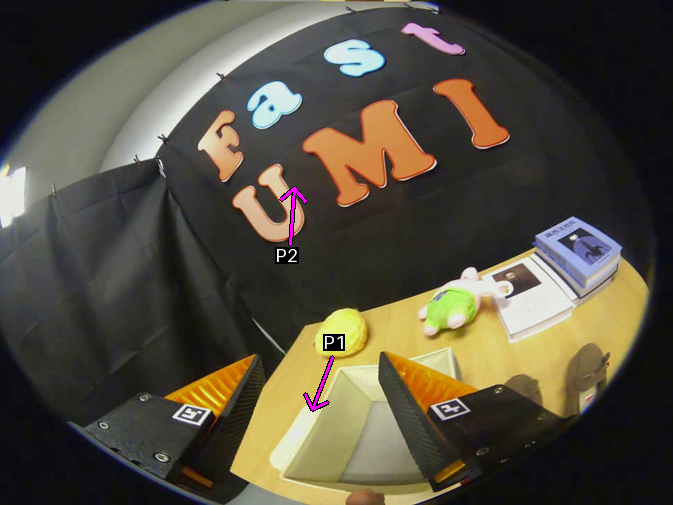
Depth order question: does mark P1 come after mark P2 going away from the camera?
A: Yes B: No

B

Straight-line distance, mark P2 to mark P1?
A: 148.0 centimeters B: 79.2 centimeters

B

